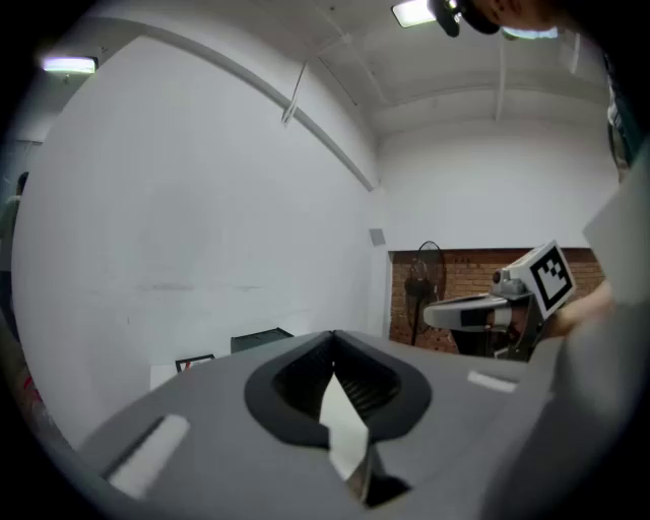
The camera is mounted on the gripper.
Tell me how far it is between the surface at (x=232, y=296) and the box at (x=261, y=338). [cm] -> 22
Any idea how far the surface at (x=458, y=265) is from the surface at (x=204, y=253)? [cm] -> 205
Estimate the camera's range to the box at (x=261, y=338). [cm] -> 59
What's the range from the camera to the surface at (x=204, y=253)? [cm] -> 47
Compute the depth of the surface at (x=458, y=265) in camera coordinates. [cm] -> 134
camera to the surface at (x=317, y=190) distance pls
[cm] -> 96
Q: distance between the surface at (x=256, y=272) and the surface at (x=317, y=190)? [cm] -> 66
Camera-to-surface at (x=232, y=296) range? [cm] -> 55
